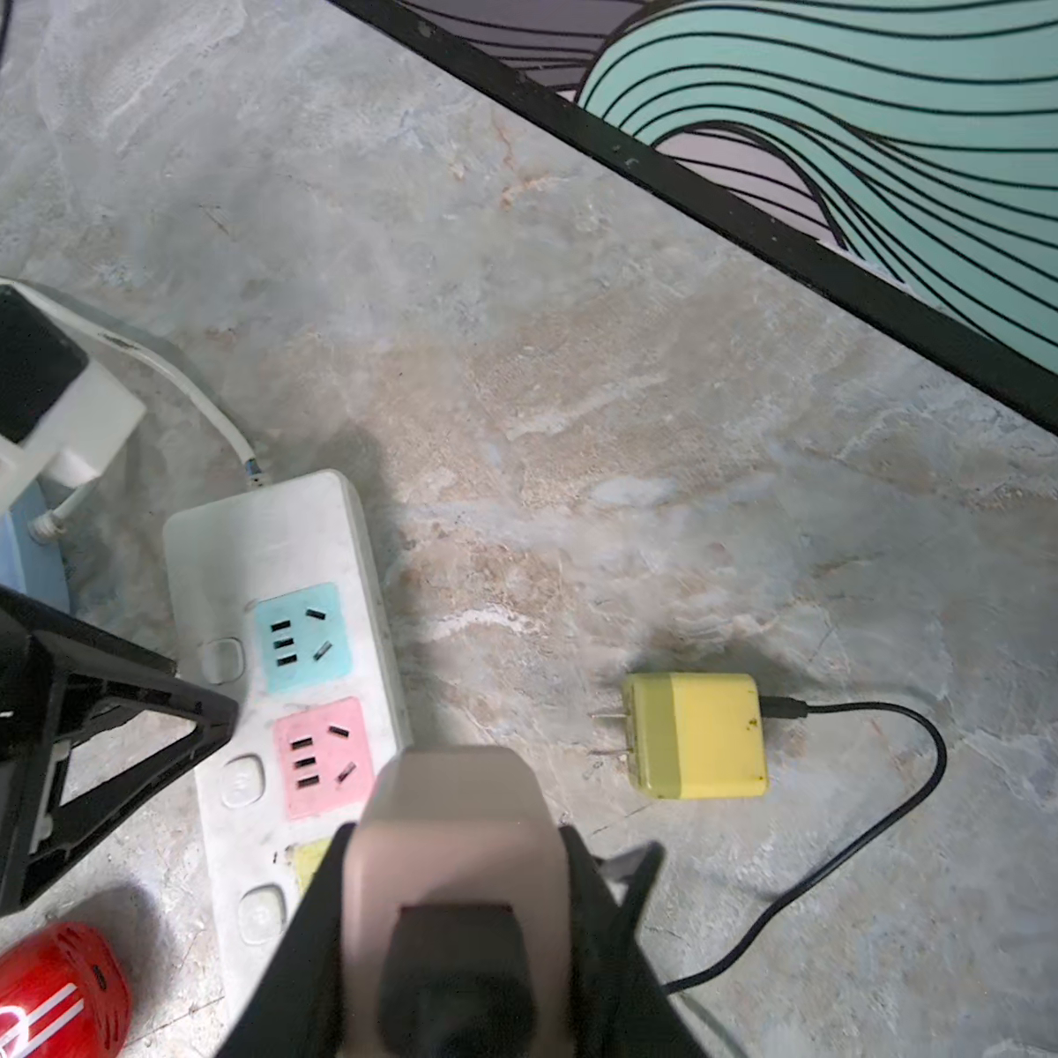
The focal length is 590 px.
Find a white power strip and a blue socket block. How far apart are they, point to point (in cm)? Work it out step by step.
White power strip: at (268, 556), depth ≈ 23.5 cm
Blue socket block: at (298, 626), depth ≈ 22.9 cm
Offset across the image ≈ 2.8 cm
Depth offset = 23.5 - 22.9 = 0.6 cm
Distance = √(offset across the image² + depth offset²) = √(2.8² + 0.6²) = 2.9 cm
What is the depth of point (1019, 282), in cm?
26.2
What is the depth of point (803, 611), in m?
0.252
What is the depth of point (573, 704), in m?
0.247
